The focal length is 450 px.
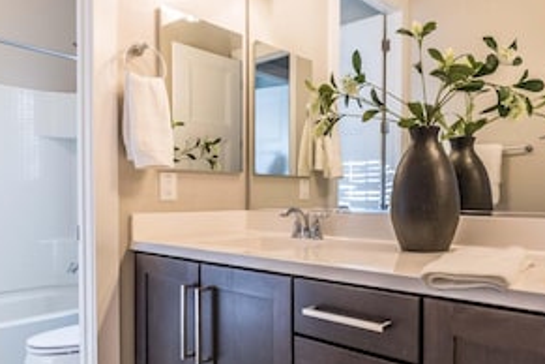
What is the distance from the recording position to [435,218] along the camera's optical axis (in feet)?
3.80

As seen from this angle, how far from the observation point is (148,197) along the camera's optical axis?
182cm

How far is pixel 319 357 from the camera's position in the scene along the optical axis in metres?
1.03

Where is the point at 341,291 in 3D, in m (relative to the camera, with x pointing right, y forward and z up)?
(0.16, 0.98, -0.25)

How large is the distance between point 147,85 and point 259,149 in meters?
0.58

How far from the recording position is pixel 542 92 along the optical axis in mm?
1193

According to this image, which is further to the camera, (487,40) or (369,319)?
(487,40)

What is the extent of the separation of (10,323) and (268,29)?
6.56ft

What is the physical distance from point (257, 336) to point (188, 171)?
91 centimetres

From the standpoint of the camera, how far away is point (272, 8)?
81.2 inches

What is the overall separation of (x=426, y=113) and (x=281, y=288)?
0.63 meters

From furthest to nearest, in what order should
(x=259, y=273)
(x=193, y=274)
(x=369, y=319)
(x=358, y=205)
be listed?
(x=358, y=205) > (x=193, y=274) > (x=259, y=273) > (x=369, y=319)

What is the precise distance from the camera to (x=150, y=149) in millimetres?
1681

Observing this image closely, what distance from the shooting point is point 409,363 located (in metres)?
0.84

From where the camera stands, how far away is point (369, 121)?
1.60 m

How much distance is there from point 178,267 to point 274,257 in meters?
0.45

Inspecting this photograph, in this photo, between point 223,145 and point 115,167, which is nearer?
point 115,167

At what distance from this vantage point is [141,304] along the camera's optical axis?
5.55 ft

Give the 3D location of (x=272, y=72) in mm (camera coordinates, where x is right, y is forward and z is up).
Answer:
(27, 2072, 484)

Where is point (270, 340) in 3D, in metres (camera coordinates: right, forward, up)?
(0.01, 1.16, -0.41)

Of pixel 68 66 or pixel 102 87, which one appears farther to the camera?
pixel 68 66

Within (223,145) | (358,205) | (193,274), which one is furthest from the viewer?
(223,145)

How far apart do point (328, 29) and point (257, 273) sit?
1.10 m
